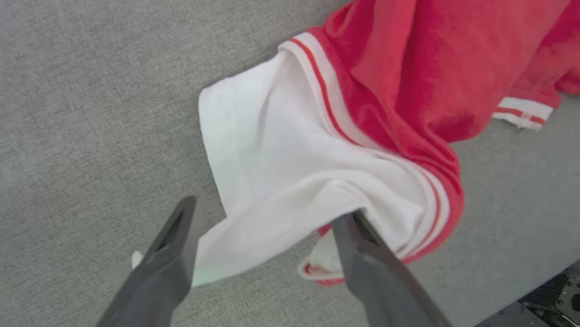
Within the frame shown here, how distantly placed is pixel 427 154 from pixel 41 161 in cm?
18.2

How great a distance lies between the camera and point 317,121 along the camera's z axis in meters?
0.139

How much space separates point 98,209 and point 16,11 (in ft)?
0.384

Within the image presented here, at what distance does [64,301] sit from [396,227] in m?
0.170

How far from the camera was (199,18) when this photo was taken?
17.1 cm

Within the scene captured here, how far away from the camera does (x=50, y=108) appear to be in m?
0.157

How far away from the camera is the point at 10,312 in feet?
0.507

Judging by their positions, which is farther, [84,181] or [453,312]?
[453,312]

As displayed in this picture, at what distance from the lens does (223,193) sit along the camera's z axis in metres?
0.166

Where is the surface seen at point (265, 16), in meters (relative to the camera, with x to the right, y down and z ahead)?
(-0.014, -0.083, 0.176)

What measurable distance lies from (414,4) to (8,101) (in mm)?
202

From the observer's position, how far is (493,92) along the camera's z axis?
12.6 cm

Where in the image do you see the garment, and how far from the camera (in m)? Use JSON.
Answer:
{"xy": [426, 46], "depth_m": 0.129}

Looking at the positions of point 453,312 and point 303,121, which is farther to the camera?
point 453,312

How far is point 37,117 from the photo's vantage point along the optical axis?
0.155m

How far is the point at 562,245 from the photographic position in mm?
223

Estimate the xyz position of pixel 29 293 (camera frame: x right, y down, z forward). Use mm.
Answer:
(-136, 68, 156)
